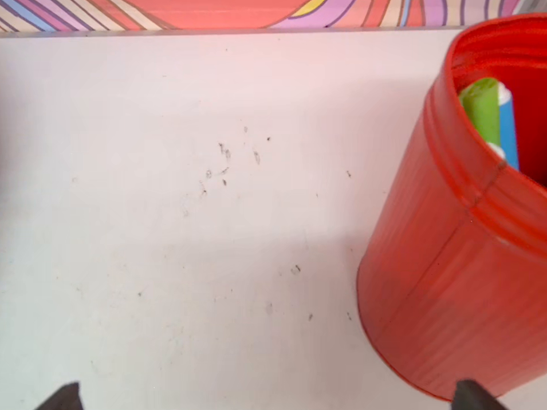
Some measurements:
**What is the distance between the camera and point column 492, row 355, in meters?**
Roughly 0.164 meters

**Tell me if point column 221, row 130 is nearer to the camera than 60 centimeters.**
Yep

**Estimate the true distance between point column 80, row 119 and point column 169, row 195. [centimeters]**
Roughly 11.7 centimeters

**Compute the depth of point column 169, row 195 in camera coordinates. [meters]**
Roughly 0.293 meters

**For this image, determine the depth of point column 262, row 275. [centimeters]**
Roughly 25.9 centimeters

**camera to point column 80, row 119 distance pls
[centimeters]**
Roughly 33.4 centimeters

